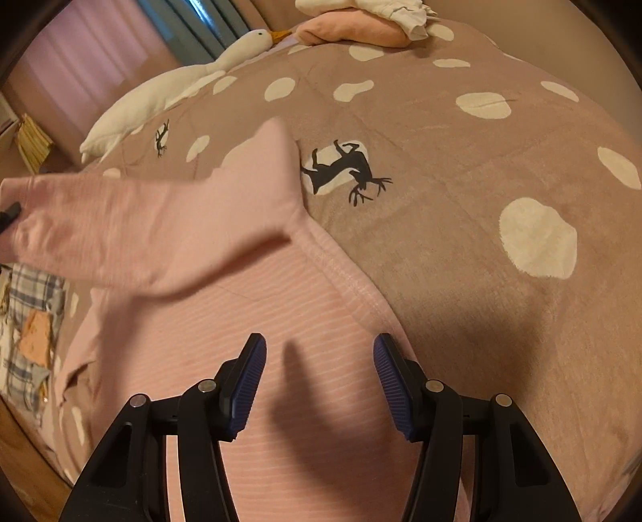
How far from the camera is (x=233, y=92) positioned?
0.41m

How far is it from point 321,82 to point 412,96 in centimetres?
19.2

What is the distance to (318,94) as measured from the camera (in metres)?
0.32

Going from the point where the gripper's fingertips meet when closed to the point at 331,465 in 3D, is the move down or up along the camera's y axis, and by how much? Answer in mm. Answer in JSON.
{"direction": "down", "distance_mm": 64}

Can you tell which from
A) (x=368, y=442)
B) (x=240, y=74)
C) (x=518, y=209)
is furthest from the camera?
(x=240, y=74)

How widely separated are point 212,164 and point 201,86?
422 mm

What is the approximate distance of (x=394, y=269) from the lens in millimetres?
145

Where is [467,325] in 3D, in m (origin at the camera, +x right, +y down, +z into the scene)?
(0.078, 0.026, 0.113)

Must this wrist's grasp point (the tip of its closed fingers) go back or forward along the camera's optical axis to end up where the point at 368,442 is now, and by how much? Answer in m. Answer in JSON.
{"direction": "back", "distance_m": 0.024}

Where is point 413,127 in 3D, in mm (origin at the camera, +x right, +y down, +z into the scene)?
(93, -149, 203)

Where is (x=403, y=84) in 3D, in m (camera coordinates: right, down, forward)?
(0.116, -0.269, 0.256)

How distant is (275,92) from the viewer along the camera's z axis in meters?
0.38

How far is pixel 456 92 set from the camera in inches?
8.33

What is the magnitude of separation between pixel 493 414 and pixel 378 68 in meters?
0.47

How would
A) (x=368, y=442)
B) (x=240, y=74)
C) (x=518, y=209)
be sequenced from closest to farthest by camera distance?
(x=368, y=442)
(x=518, y=209)
(x=240, y=74)

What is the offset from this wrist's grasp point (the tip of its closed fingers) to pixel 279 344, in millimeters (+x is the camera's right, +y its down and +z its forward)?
(-27, 7, 22)

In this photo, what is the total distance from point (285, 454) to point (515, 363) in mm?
135

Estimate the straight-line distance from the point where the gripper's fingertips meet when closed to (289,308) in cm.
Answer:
4.1

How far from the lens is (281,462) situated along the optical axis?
11.3 centimetres

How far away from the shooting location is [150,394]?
0.552 feet

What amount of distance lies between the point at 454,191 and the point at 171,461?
305 millimetres

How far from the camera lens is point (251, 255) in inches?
7.77

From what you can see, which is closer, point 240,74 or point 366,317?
point 366,317

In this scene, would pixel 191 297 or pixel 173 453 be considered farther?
pixel 191 297

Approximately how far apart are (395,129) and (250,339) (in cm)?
23.2

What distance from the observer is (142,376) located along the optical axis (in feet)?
0.60

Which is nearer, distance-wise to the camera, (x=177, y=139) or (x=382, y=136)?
(x=382, y=136)
